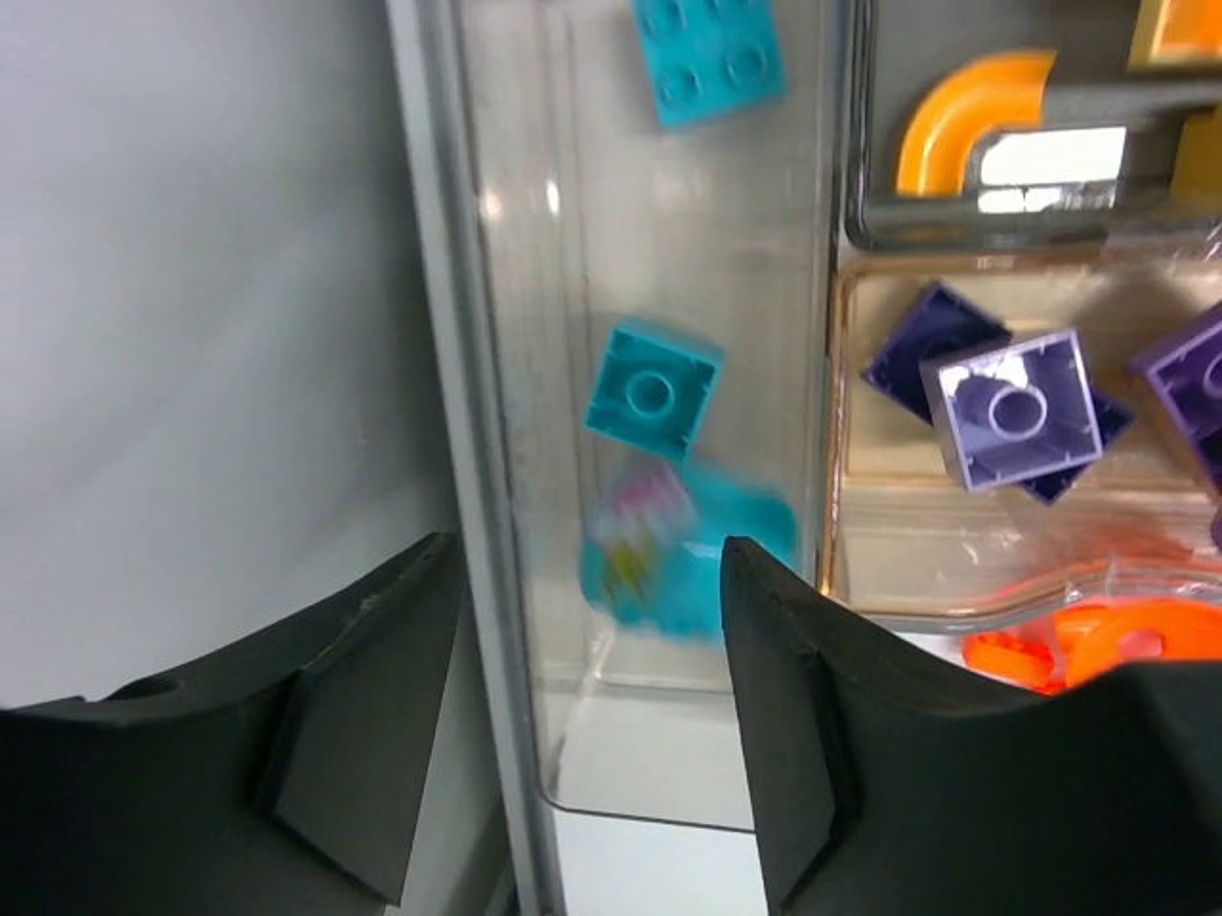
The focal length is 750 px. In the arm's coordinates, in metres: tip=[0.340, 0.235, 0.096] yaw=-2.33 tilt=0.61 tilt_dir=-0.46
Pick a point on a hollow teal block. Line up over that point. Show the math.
Hollow teal block: pixel (715, 65)
Spot straight below the gripper: (647, 451)
Offset right in the picture ≈ 0.017 m
Offset up in the picture ≈ 0.099 m
Picture right, in the arm's axes = (cos(yaw), sin(yaw)) = (cos(-2.33), sin(-2.33)) = (-0.688, -0.725)
Picture up, in the arm's axes = (-sin(yaw), cos(yaw)) = (0.725, -0.688)
Move = offset right · picture right + offset up · picture up = 0.017 · (-0.688, -0.725) + 0.099 · (0.725, -0.688) = (0.060, -0.080) m
New position = tip + move = (0.340, 0.235) + (0.060, -0.080) = (0.400, 0.155) m
Distance to move = √(0.060² + (-0.080)²) = 0.100 m
Already lined up (within 0.02 m)? 0.100 ≥ 0.02, so no
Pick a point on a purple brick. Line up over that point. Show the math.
Purple brick: pixel (1012, 405)
Spot straight below the gripper: (647, 451)
Offset right in the picture ≈ 0.092 m
Offset up in the picture ≈ 0.020 m
Picture right, in the arm's axes = (cos(yaw), sin(yaw)) = (cos(-2.33), sin(-2.33)) = (-0.688, -0.725)
Picture up, in the arm's axes = (-sin(yaw), cos(yaw)) = (0.725, -0.688)
Move = offset right · picture right + offset up · picture up = 0.092 · (-0.688, -0.725) + 0.020 · (0.725, -0.688) = (-0.049, -0.080) m
New position = tip + move = (0.340, 0.235) + (-0.049, -0.080) = (0.291, 0.155) m
Distance to move = √((-0.049)² + (-0.080)²) = 0.094 m
Already lined up (within 0.02 m)? 0.094 ≥ 0.02, so no
